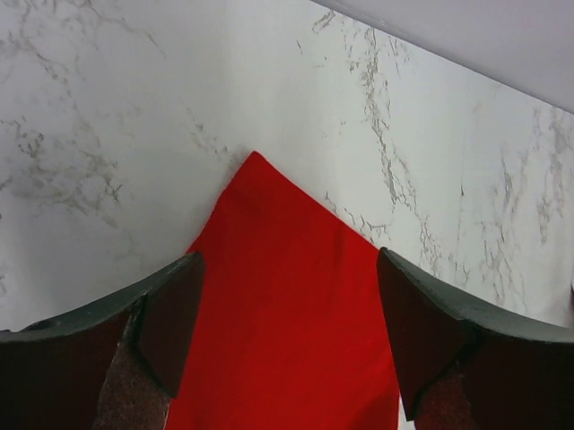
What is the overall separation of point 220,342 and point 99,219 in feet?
0.242

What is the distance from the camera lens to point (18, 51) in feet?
0.376

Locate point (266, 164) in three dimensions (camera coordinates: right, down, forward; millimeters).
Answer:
(-12, -25, 167)

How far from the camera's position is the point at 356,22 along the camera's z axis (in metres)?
0.193

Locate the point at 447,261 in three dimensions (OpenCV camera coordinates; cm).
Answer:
(11.4, 3.3, 25.7)

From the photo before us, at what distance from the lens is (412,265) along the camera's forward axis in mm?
122

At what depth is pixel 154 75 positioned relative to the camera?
138mm

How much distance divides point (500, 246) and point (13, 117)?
0.336m

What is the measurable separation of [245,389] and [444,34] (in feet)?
0.767

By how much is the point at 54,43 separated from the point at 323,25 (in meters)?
0.122

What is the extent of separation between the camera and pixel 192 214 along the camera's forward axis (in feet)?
0.495

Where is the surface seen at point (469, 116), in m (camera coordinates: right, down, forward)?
(0.132, -0.075, 0.260)

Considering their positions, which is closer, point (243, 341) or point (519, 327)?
point (519, 327)

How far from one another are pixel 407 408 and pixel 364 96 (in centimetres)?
15.8

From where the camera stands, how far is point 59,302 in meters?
0.126

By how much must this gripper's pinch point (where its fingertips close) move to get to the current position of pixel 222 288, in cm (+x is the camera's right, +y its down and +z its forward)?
(-2.9, 1.4, 0.9)

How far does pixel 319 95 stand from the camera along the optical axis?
7.21 inches

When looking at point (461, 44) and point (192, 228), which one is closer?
point (192, 228)

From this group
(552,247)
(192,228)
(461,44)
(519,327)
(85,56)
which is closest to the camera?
(519,327)

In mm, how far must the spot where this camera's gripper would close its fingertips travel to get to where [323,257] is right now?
43

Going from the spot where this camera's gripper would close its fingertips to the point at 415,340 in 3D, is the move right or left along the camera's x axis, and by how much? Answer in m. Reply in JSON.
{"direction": "right", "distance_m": 0.038}

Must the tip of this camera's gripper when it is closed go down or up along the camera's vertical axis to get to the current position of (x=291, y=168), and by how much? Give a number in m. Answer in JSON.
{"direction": "up", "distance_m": 0.042}

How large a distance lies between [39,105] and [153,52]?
46 mm

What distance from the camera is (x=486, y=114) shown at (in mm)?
273

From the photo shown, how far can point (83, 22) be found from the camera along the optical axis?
12.4 centimetres

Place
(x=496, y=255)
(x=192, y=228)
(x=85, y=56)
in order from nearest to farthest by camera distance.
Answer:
(x=85, y=56) < (x=192, y=228) < (x=496, y=255)
